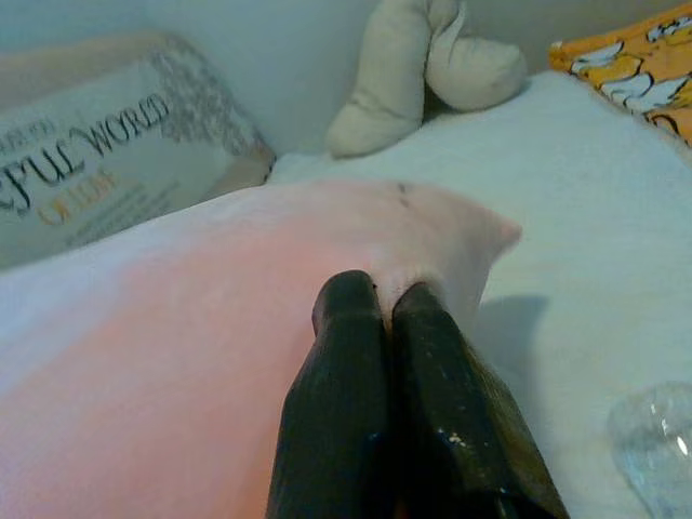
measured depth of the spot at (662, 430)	268mm.
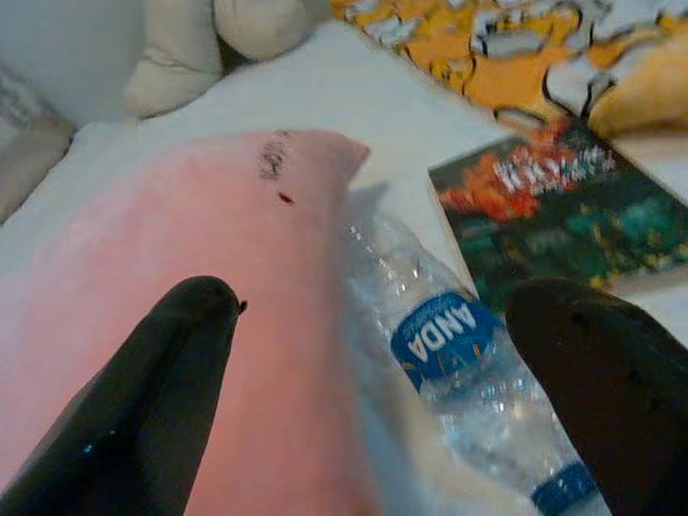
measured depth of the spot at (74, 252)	227mm.
